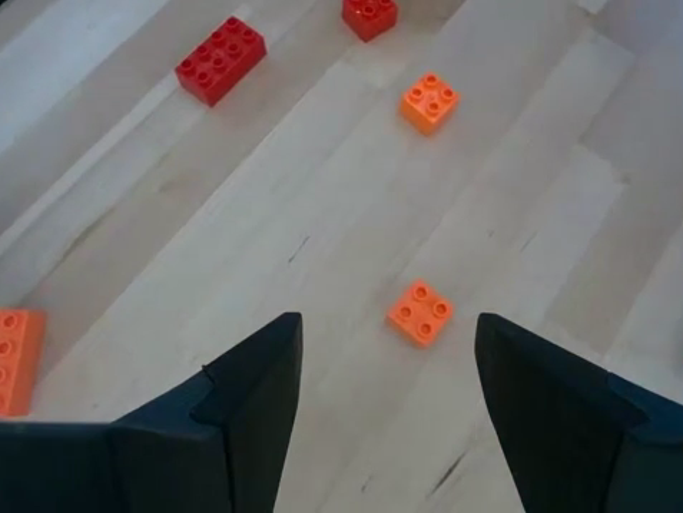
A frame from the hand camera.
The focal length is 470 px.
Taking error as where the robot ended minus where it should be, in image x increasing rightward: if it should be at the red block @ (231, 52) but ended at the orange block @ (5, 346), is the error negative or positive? negative
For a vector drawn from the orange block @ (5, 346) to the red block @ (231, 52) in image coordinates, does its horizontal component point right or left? right
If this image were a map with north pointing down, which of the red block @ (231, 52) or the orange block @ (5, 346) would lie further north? the orange block
